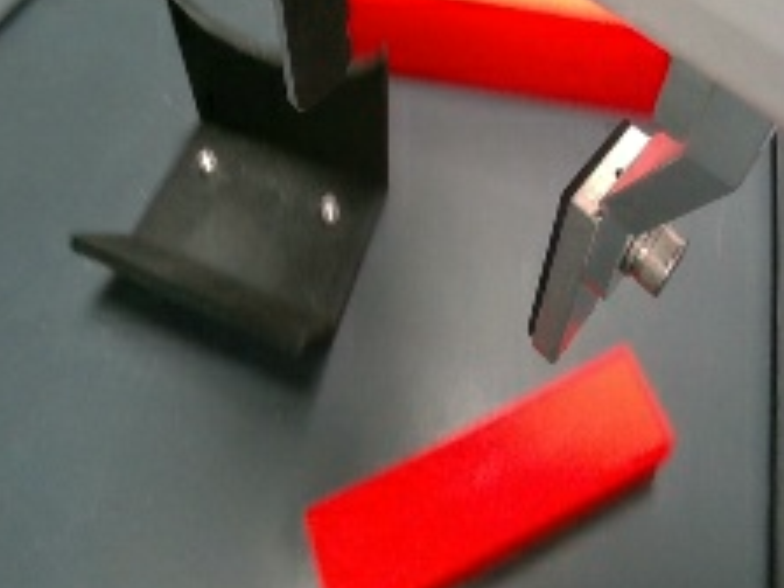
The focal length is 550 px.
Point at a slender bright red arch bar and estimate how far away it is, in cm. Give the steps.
Position in the image: (386, 544)
Opposite edges: (319, 580), (661, 403)
Span in pixels = √((661 − 319)² + (580 − 403)²) = 385 px
Actual span ≈ 15.1 cm
Depth = focal length × actual span / span in pixels = 550 × 15.1 / 385 = 21.6 cm
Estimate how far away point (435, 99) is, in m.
0.347
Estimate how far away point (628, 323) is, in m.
0.278
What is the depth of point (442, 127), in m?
0.336
